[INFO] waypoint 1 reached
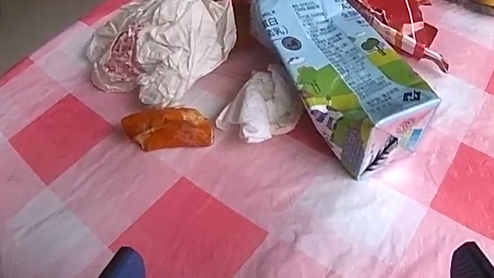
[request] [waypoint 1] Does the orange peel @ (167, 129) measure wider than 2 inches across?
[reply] no
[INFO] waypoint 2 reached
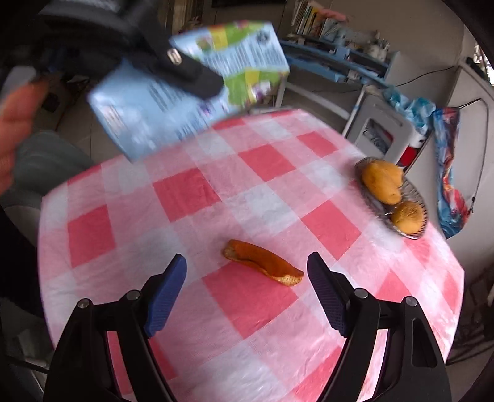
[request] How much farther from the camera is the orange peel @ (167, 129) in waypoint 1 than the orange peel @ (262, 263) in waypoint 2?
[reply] 2.9 inches
